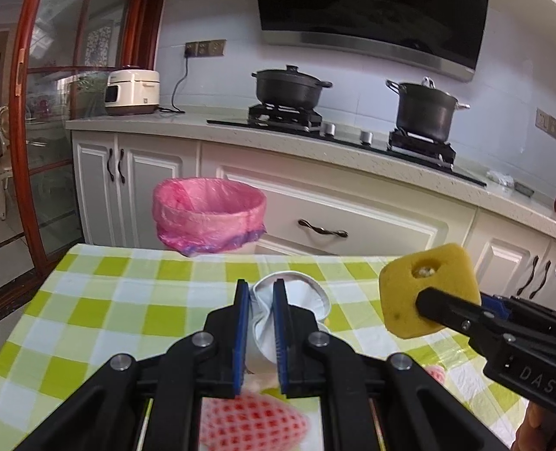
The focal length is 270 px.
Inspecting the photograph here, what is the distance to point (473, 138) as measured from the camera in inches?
35.07

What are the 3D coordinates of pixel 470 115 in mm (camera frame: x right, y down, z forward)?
(838, -464, 861)

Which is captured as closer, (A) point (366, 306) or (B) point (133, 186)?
(A) point (366, 306)

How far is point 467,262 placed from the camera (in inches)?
5.65

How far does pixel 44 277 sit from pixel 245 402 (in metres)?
1.480

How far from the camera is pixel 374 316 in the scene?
14.87 inches

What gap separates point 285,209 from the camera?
683mm

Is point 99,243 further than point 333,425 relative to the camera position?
Yes

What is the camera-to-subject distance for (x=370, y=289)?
44.2 cm

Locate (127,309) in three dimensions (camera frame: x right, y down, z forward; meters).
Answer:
(-0.204, 0.117, 0.313)

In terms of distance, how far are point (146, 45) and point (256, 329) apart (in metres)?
1.699

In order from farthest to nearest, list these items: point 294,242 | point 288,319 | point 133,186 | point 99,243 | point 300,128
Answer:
point 99,243 > point 133,186 > point 300,128 > point 294,242 > point 288,319

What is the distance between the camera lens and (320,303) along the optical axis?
0.137m

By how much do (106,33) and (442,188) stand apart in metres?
1.693

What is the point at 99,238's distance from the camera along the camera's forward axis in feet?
3.508

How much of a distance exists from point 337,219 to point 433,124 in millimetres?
426

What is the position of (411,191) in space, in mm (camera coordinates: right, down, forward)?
(305, -75, 552)

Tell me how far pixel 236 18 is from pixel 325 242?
1167 mm

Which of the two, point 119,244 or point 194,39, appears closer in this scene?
point 119,244

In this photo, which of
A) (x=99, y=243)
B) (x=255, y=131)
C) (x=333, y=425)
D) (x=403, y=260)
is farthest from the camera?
(x=99, y=243)

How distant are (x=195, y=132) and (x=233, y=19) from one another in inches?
33.95

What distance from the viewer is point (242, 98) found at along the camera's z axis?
1184mm

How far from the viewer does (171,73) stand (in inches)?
48.80
